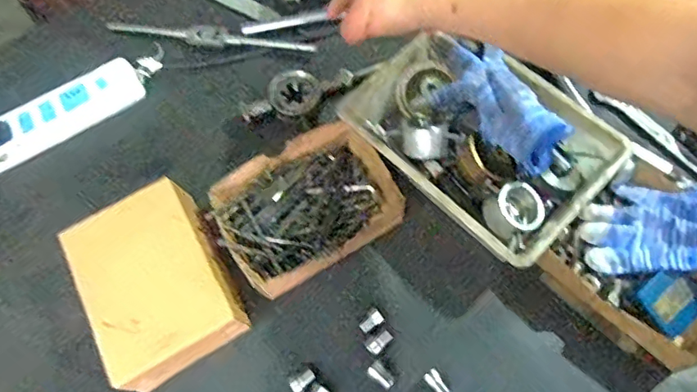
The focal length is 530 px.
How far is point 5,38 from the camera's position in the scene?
63.46 inches

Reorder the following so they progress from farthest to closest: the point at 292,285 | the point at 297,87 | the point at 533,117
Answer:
1. the point at 297,87
2. the point at 292,285
3. the point at 533,117

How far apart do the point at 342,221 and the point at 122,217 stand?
215mm

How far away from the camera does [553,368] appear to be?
493mm

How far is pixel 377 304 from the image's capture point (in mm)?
518

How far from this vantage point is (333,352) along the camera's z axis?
1.657 ft

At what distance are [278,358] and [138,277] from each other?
151mm

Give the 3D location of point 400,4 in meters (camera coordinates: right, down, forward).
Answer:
(0.043, -0.159, 0.437)

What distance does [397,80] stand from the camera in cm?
58.3

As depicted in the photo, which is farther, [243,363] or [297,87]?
[297,87]

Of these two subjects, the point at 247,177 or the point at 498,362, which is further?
the point at 247,177

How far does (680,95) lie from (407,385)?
0.33 m

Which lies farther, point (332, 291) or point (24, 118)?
point (24, 118)

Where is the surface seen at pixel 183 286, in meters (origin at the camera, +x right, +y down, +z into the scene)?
(-0.153, 0.084, 0.501)

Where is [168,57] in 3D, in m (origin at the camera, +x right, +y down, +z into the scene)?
(-0.229, -0.176, 0.676)

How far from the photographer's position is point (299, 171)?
1.857 ft

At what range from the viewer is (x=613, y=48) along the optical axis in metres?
0.31

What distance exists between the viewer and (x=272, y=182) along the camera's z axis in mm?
559

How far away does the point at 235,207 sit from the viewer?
0.55m

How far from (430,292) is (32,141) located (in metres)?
0.48

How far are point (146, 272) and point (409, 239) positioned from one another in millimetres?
257

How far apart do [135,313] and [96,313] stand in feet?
0.12

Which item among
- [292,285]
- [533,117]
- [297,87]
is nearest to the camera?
[533,117]
